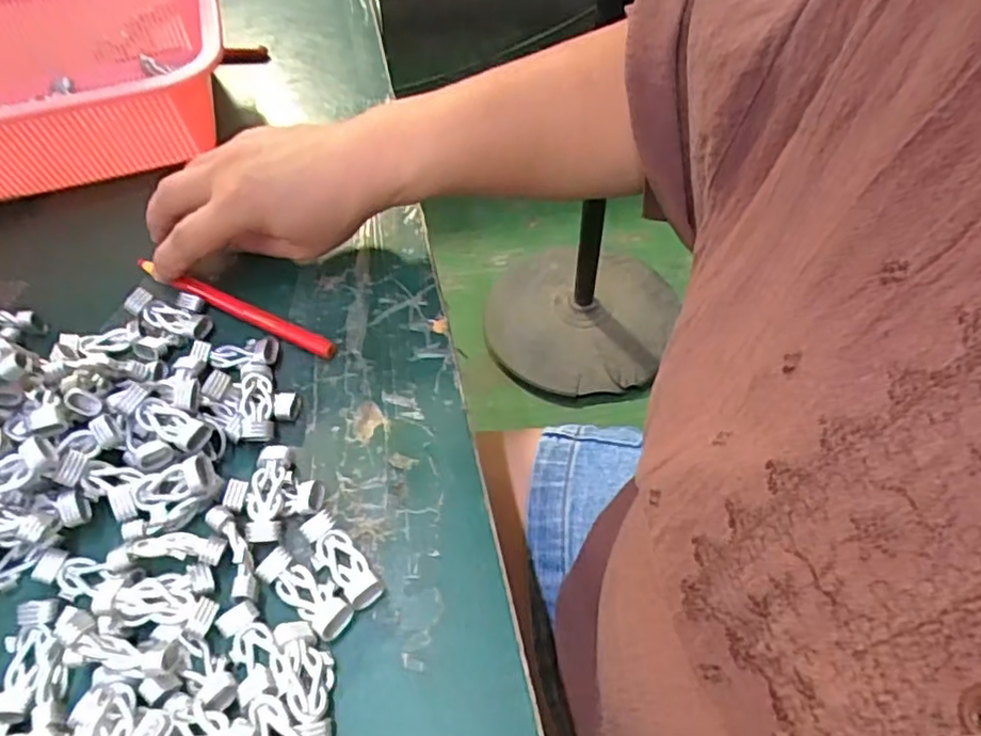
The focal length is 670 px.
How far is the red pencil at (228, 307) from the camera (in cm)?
36.9
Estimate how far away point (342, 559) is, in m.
0.277
